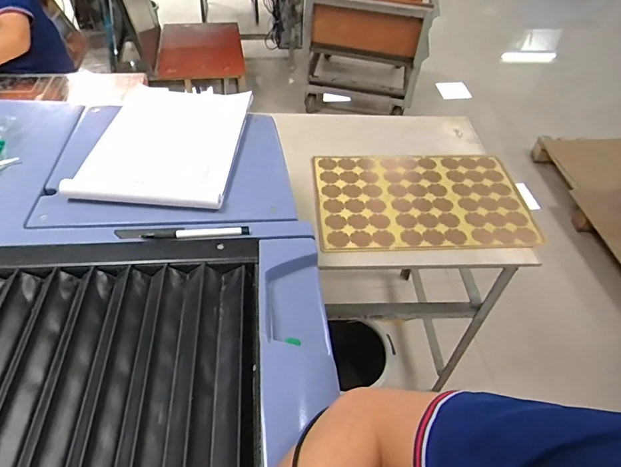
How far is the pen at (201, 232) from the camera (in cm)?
55.6
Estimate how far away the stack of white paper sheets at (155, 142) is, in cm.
68.2
